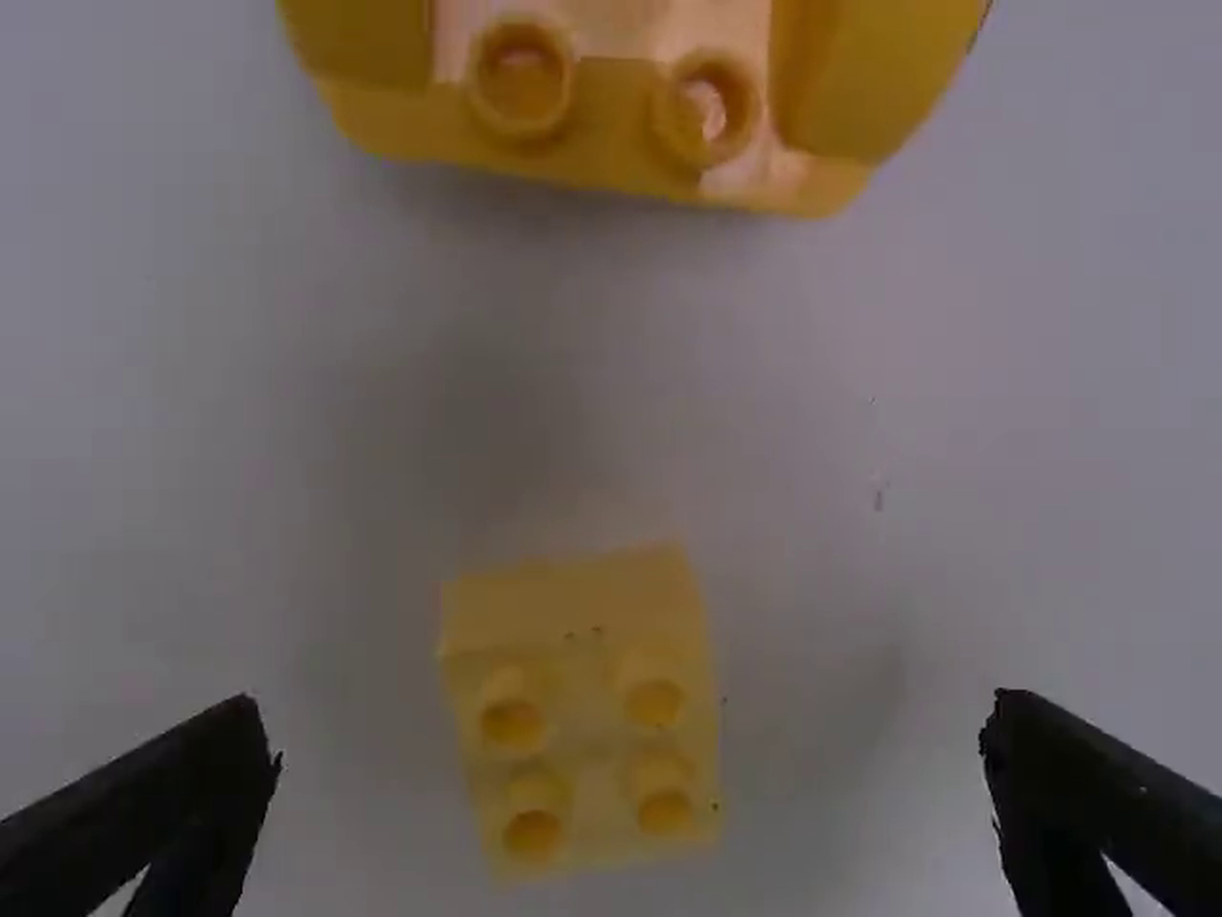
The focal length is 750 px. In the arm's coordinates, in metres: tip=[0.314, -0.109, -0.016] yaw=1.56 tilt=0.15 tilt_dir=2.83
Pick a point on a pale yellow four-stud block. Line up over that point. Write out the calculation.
Pale yellow four-stud block: at (585, 719)
Spot straight below the gripper: (631, 736)
Gap right in the image ~ -0.006 m
Gap up in the image ~ 0.007 m
Image right, in the arm's axes = (cos(yaw), sin(yaw)) = (cos(1.56), sin(1.56)) = (0.011, 1.000)
Image up, in the arm's axes = (-sin(yaw), cos(yaw)) = (-1.000, 0.011)
Move = gap right * image right + gap up * image up = -0.006 * (0.011, 1.000) + 0.007 * (-1.000, 0.011) = (-0.007, -0.006) m
Goal = tip + move = (0.314, -0.109) + (-0.007, -0.006) = (0.307, -0.115) m
Distance to move = sqrt((-0.007)**2 + (-0.006)**2) = 0.009 m
Already lined up (within 0.02 m)? 0.009 < 0.02, so yes
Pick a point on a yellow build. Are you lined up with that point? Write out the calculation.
Yellow build: at (650, 125)
Spot straight below the gripper: (631, 736)
Gap right in the image ~ 0.002 m
Gap up in the image ~ 0.071 m
Image right, in the arm's axes = (cos(yaw), sin(yaw)) = (cos(1.56), sin(1.56)) = (0.011, 1.000)
Image up, in the arm's axes = (-sin(yaw), cos(yaw)) = (-1.000, 0.011)
Move = gap right * image right + gap up * image up = 0.002 * (0.011, 1.000) + 0.071 * (-1.000, 0.011) = (-0.071, 0.003) m
Goal = tip + move = (0.314, -0.109) + (-0.071, 0.003) = (0.243, -0.106) m
Distance to move = sqrt((-0.071)**2 + 0.003**2) = 0.071 m
Lined up (within 0.02 m)? 0.071 >= 0.02, so no
